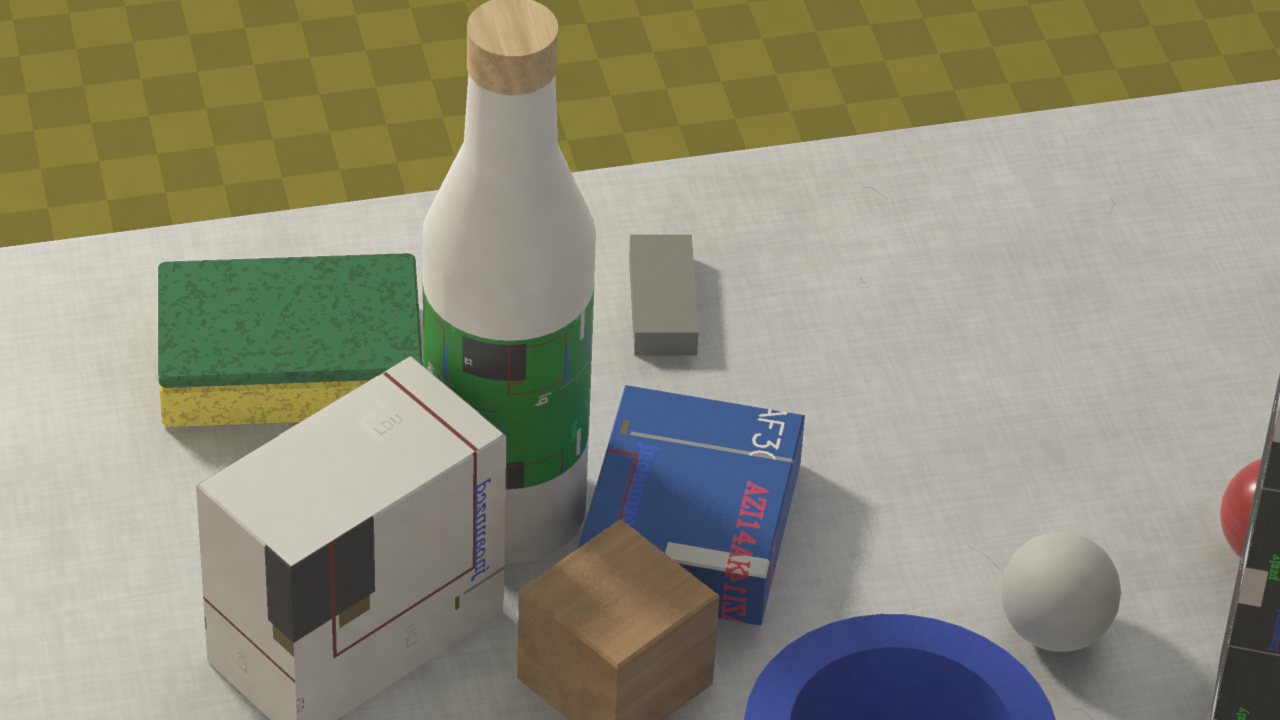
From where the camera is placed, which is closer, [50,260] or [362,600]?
[362,600]

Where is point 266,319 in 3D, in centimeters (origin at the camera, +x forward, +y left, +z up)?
(149.4, 14.1, 1.5)

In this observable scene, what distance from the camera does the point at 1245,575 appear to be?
1317mm

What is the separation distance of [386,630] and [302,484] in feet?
0.23

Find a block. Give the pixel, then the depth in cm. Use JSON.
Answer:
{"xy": [617, 631], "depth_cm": 136.3}

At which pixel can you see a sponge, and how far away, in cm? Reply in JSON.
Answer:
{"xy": [279, 334], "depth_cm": 148.9}

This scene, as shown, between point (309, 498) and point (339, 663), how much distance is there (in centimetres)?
6.7

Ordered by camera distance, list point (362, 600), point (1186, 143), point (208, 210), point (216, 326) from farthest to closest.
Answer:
point (208, 210) > point (1186, 143) > point (216, 326) > point (362, 600)

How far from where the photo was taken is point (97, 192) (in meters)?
2.80

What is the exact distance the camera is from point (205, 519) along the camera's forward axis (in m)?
1.35

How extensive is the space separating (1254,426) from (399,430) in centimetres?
34.9

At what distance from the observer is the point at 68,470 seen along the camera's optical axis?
1.47m

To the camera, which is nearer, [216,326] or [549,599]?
[549,599]

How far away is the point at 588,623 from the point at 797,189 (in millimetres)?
293

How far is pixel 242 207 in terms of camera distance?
9.171 feet

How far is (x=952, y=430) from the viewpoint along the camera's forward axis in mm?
1505

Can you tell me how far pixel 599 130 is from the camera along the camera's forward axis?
2.87m

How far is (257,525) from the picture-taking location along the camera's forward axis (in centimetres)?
133.2

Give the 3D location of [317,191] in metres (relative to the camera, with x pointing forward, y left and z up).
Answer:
(2.810, 0.228, 0.119)
